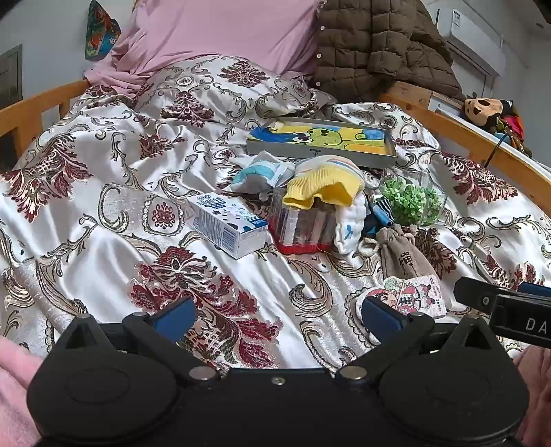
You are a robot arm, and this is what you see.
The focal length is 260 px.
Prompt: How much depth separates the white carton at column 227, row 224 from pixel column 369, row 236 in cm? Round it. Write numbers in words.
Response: six centimetres

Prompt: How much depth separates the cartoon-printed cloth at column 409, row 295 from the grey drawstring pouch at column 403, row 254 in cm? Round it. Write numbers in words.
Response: six centimetres

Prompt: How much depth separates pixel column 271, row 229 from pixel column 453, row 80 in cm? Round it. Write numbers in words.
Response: thirty-nine centimetres

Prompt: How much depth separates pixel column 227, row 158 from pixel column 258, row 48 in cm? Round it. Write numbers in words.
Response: forty-one centimetres

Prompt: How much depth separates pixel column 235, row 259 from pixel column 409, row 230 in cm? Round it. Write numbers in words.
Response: ten centimetres

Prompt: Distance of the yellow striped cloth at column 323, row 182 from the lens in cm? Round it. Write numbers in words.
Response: thirty-one centimetres

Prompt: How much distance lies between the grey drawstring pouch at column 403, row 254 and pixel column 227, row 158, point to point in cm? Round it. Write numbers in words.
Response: forty-three centimetres

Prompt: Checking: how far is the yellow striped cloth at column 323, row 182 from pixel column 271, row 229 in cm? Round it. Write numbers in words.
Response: ten centimetres

